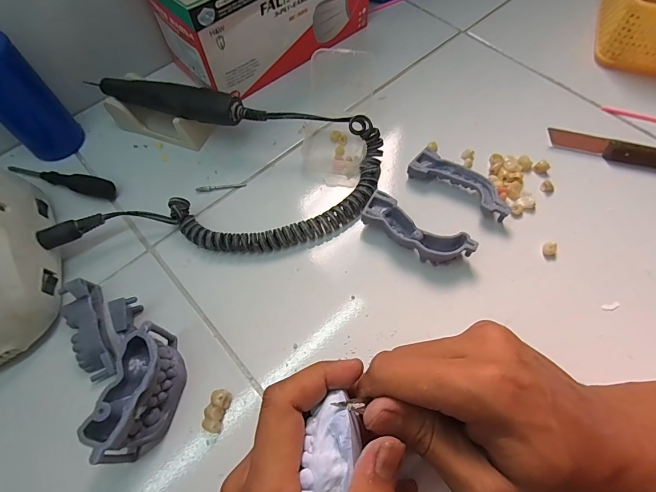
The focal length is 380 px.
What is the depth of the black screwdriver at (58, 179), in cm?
34.8
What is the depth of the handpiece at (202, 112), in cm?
32.7
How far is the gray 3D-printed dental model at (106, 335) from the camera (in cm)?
27.3
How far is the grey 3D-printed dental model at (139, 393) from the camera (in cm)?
24.4
